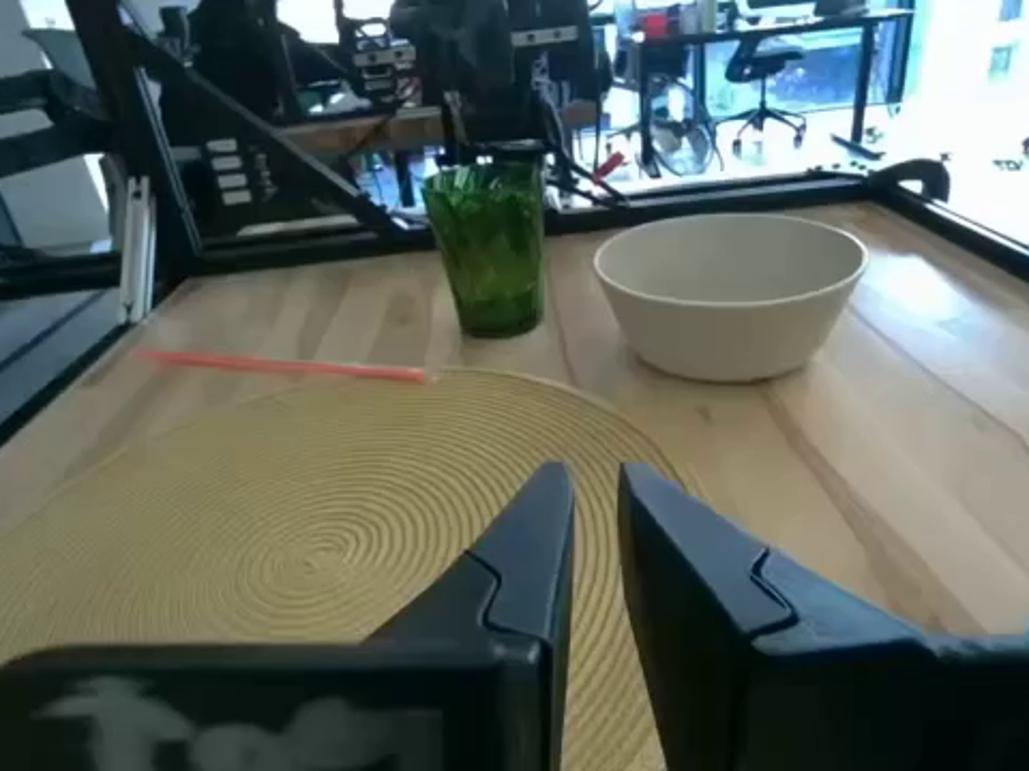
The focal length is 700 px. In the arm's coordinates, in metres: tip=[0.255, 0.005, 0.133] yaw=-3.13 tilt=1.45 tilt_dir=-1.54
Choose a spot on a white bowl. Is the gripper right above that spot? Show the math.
White bowl: at (727, 285)
Spot straight below the gripper: below the image
Error right in the image ≈ 0.108 m
Error up in the image ≈ 0.400 m
Image right, in the arm's axes = (cos(yaw), sin(yaw)) = (cos(-3.13), sin(-3.13)) = (-1.000, -0.012)
Image up, in the arm's axes = (-sin(yaw), cos(yaw)) = (0.012, -1.000)
Move = error right · image right + error up · image up = 0.108 · (-1.000, -0.012) + 0.400 · (0.012, -1.000) = (-0.103, -0.401) m
New position = tip + move = (0.255, 0.005) + (-0.103, -0.401) = (0.152, -0.396) m
Distance to move = √((-0.103)² + (-0.401)²) = 0.414 m
Lined up (within 0.02 m)? 0.414 ≥ 0.02, so no
